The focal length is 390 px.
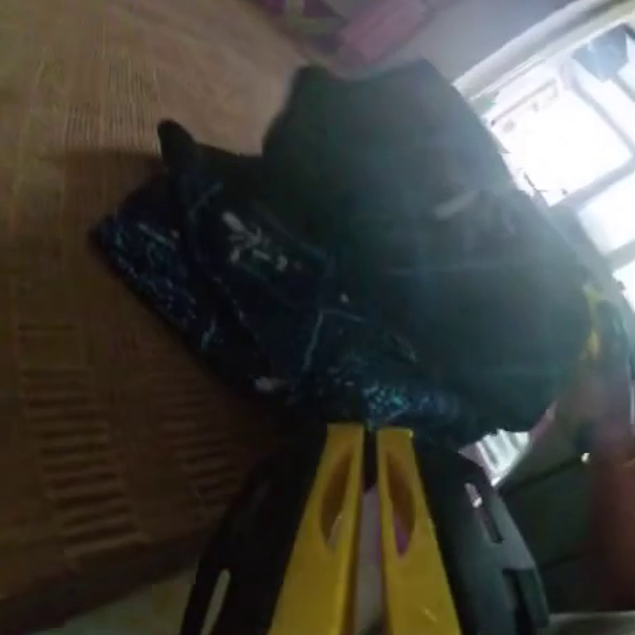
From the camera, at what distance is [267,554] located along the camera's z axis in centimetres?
7.0

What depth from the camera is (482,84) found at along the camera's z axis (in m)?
1.84

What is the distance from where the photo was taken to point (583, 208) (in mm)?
1602

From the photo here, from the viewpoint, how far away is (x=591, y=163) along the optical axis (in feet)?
5.27

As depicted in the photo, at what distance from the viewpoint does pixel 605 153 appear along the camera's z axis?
1565 millimetres
